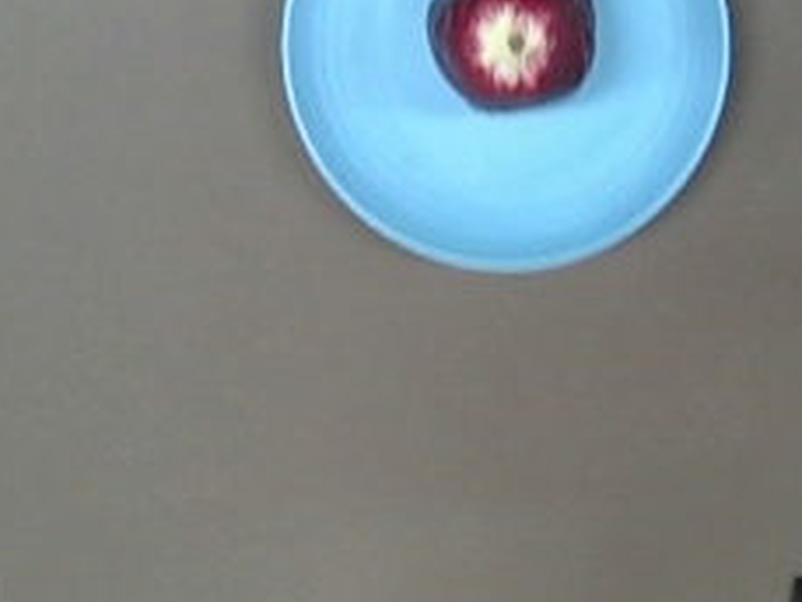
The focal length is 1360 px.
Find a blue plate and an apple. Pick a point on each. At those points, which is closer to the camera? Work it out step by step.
Blue plate: pixel (393, 131), depth ≈ 63.2 cm
Apple: pixel (513, 33), depth ≈ 53.8 cm
Depths: 53.8 < 63.2
Answer: apple
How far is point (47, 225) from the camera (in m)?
0.66
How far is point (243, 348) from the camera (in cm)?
66.3
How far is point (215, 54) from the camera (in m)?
0.64
